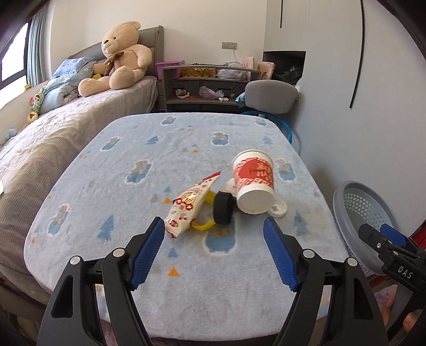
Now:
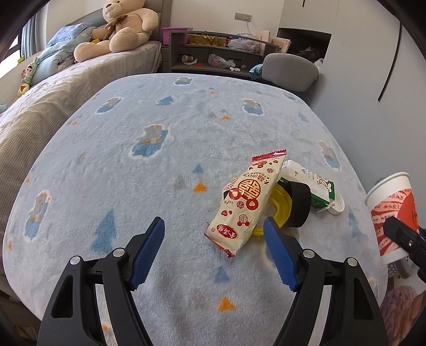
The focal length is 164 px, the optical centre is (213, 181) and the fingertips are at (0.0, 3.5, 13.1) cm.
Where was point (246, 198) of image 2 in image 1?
[185, 203]
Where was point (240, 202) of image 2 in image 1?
[182, 206]
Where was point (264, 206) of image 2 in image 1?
[198, 208]
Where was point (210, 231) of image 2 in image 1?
[164, 223]
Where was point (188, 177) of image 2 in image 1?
[160, 194]
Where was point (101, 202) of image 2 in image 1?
[105, 210]
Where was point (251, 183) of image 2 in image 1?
[190, 194]
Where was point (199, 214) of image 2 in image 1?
[164, 216]
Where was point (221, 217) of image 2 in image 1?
[171, 215]
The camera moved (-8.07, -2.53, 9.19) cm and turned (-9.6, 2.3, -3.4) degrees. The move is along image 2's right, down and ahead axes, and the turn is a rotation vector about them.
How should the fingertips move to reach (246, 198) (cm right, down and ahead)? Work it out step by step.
In image 1: (185, 203)
Lens distortion: small
Without the rotation = (185, 203) rotated by (9.6, -2.3, 3.4) degrees = (178, 174)
Shift in x = 178 − 246 = -68 px
Pixels from centre = 178 − 213 = -35 px
Depth = (focal length × move right − pixels from centre × move ahead) / shift = (164 × (-8.07) − (-35) × 9.19) / (-68) = (-1323.48 − (-321.65)) / (-68) = -1001.83 / (-68) = 14.7 cm
Right of the camera = (x − centre x) × depth / focal length = (246 − 213) × 14.7 / 164 = 3.0 cm
Down from the camera = (y − centre y) × depth / focal length = (198 − 181) × 14.7 / 164 = 1.5 cm
Offset = (right, down, depth) − fingertips = (3.0, 1.5, 14.7) − (0.0, 3.5, 13.1) = (3.0, -2.0, 1.6) cm
If I closed now, would that point be between the fingertips? no
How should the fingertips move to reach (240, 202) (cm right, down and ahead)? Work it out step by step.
In image 1: (182, 206)
Lens distortion: small
Without the rotation = (182, 206) rotated by (9.6, -2.3, 3.4) degrees = (175, 176)
Shift in x = 175 − 240 = -65 px
Pixels from centre = 175 − 213 = -38 px
Depth = (focal length × move right − pixels from centre × move ahead) / shift = (164 × (-8.07) − (-38) × 9.19) / (-65) = (-1323.48 − (-349.22)) / (-65) = -974.26 / (-65) = 15.0 cm
Right of the camera = (x − centre x) × depth / focal length = (240 − 213) × 15.0 / 164 = 2.5 cm
Down from the camera = (y − centre y) × depth / focal length = (202 − 181) × 15.0 / 164 = 1.9 cm
Offset = (right, down, depth) − fingertips = (2.5, 1.9, 15.0) − (0.0, 3.5, 13.1) = (2.5, -1.6, 1.9) cm
If I closed now, would that point be between the fingertips? no
